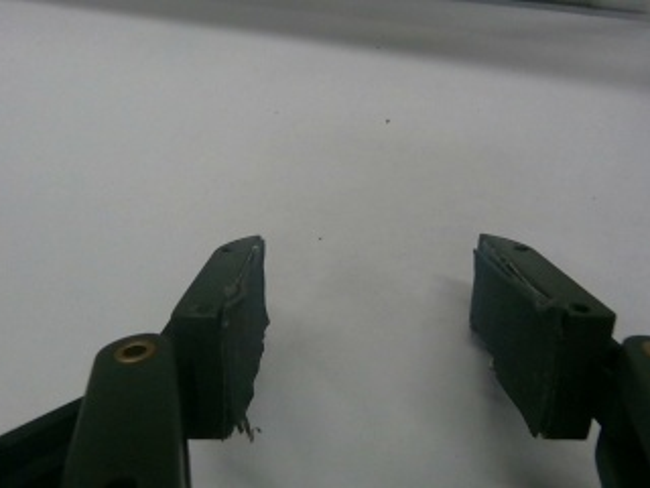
distance from camera to the point at (547, 293) ... 6.9 cm
3D dist the point at (484, 369) to the point at (547, 293) ... 4.1 cm
the point at (494, 37) observed depth ... 16.3 cm
